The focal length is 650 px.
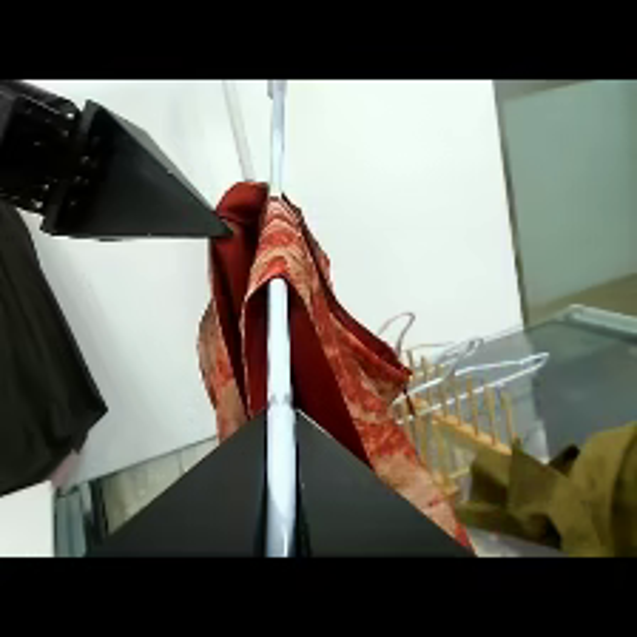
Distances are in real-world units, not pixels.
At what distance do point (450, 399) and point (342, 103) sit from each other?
0.712 m

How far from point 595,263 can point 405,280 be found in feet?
2.832

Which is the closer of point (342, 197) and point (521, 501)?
point (521, 501)

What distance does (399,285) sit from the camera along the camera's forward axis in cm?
154.2

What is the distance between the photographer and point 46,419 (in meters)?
1.371

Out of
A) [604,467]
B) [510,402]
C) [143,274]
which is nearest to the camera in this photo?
[604,467]

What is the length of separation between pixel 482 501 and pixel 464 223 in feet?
3.072

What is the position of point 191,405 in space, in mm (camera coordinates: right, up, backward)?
(-193, -123, -1504)

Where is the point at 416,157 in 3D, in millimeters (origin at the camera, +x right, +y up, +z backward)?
(323, 445, -1497)

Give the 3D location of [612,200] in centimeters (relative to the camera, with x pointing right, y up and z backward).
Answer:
(103.5, 46.5, -201.3)

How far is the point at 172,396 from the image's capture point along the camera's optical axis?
1.488 m

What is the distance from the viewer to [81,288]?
139.0 cm

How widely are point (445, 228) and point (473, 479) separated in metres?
0.864

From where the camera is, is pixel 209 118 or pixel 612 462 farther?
pixel 209 118

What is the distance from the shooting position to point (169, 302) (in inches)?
56.71

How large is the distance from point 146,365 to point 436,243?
2.424 feet

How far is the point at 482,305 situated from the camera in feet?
5.327

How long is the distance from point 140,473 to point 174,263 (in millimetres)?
496

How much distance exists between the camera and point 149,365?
1.461 meters

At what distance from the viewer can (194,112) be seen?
52.07 inches

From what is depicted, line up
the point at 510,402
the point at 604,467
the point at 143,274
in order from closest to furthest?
the point at 604,467
the point at 510,402
the point at 143,274

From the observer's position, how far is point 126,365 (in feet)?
4.750

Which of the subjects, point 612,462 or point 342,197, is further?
point 342,197
